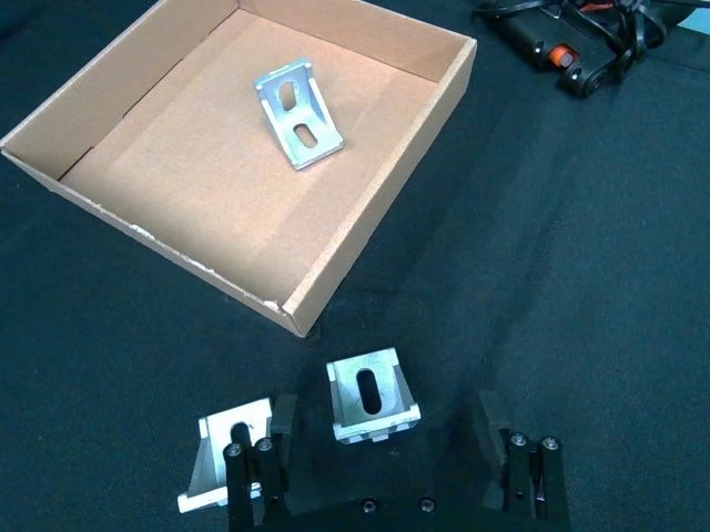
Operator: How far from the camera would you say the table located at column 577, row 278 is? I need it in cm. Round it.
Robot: 24 centimeters
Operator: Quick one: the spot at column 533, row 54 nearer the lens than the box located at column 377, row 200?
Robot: no
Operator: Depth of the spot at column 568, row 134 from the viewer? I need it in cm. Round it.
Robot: 28 centimeters
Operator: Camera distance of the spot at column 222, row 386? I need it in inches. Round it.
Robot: 9 inches
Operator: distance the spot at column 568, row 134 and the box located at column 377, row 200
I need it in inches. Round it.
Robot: 6 inches
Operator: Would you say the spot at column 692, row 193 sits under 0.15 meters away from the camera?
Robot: no
